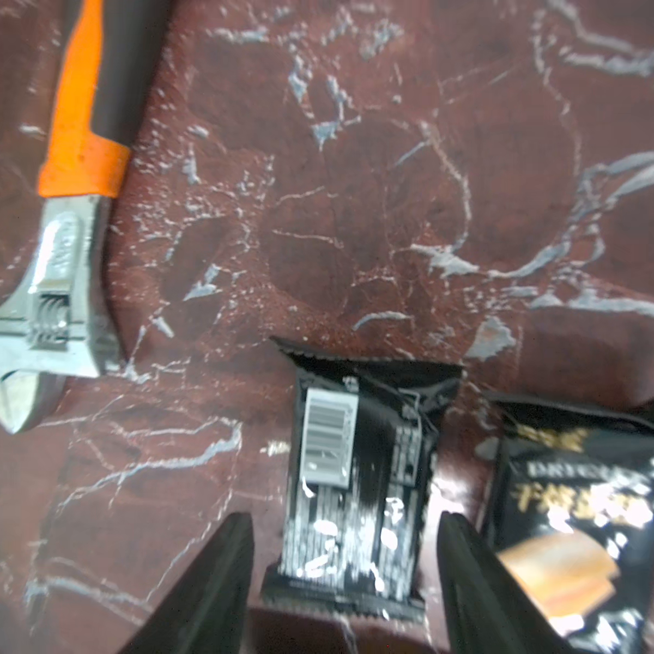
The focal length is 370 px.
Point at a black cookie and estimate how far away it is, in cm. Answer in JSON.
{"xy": [355, 481], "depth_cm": 10.8}
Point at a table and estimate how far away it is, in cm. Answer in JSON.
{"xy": [394, 226], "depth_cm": 10.9}
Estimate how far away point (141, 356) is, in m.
0.134
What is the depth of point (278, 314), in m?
0.121
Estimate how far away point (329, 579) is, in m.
0.116
